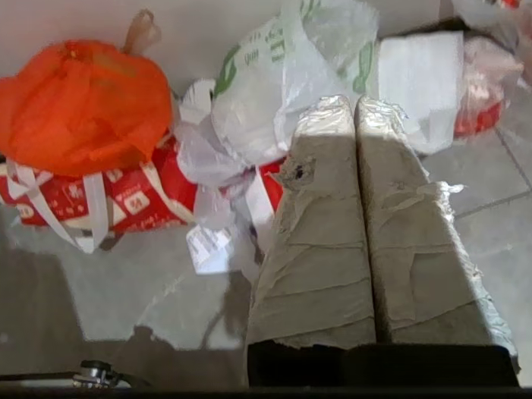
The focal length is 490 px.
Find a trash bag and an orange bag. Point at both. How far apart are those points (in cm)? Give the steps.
Trash bag: at (298, 61), depth ≈ 66.2 cm
Orange bag: at (73, 117), depth ≈ 61.8 cm
Difference in the image plane ≈ 29.3 cm
Depth difference = 66.2 - 61.8 = 4.4 cm
Distance = sqrt(difference in the image plane^2 + depth difference^2) = sqrt(29.3^2 + 4.4^2) = 29.6 cm
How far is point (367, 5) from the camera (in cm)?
81.5
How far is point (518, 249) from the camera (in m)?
0.793
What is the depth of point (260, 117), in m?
0.696
